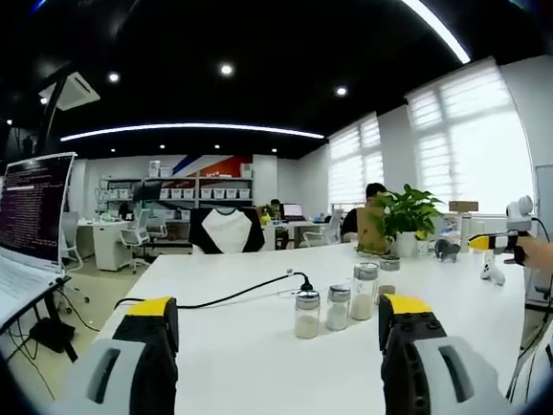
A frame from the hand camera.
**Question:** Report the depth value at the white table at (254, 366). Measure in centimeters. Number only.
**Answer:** 23.6

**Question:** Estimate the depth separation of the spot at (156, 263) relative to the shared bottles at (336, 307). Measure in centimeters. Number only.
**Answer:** 42.3

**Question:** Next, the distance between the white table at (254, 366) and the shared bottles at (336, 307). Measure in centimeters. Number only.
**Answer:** 18.6

